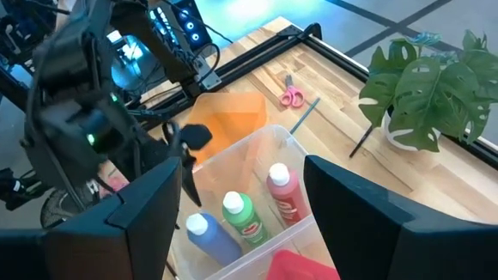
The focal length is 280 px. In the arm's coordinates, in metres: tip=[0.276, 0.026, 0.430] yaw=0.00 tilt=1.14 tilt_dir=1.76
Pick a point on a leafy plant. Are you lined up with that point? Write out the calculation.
Leafy plant: pixel (438, 87)
Going straight down, the gripper lands: below the image
Offset right in the image ≈ 0.204 m
Offset up in the image ≈ 0.232 m
Image right, in the arm's axes = (cos(yaw), sin(yaw)) = (cos(0.00), sin(0.00)) = (1.000, 0.000)
Image up, in the arm's axes = (-sin(yaw), cos(yaw)) = (0.000, 1.000)
Move = offset right * image right + offset up * image up = 0.204 * (1.000, 0.000) + 0.232 * (0.000, 1.000) = (0.204, 0.232) m
New position = tip + move = (0.276, 0.026) + (0.204, 0.232) = (0.480, 0.258) m
Length of the move = sqrt(0.204^2 + 0.232^2) = 0.309 m
Lined up (within 0.02 m)? 0.309 >= 0.02, so no
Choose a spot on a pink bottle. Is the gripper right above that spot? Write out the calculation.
Pink bottle: pixel (283, 180)
Going straight down, the gripper lands: below the image
Offset right in the image ≈ -0.028 m
Offset up in the image ≈ 0.161 m
Image right, in the arm's axes = (cos(yaw), sin(yaw)) = (cos(0.00), sin(0.00)) = (1.000, 0.000)
Image up, in the arm's axes = (-sin(yaw), cos(yaw)) = (0.000, 1.000)
Move = offset right * image right + offset up * image up = -0.028 * (1.000, 0.000) + 0.161 * (0.000, 1.000) = (-0.028, 0.161) m
New position = tip + move = (0.276, 0.026) + (-0.028, 0.161) = (0.248, 0.187) m
Length of the move = sqrt((-0.028)^2 + 0.161^2) = 0.163 m
Lined up (within 0.02 m)? 0.163 >= 0.02, so no
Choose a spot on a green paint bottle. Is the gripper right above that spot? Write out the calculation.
Green paint bottle: pixel (239, 211)
Going straight down, the gripper lands: below the image
Offset right in the image ≈ -0.101 m
Offset up in the image ≈ 0.126 m
Image right, in the arm's axes = (cos(yaw), sin(yaw)) = (cos(0.00), sin(0.00)) = (1.000, 0.000)
Image up, in the arm's axes = (-sin(yaw), cos(yaw)) = (0.000, 1.000)
Move = offset right * image right + offset up * image up = -0.101 * (1.000, 0.000) + 0.126 * (0.000, 1.000) = (-0.101, 0.126) m
New position = tip + move = (0.276, 0.026) + (-0.101, 0.126) = (0.175, 0.152) m
Length of the move = sqrt((-0.101)^2 + 0.126^2) = 0.161 m
Lined up (within 0.02 m)? 0.161 >= 0.02, so no
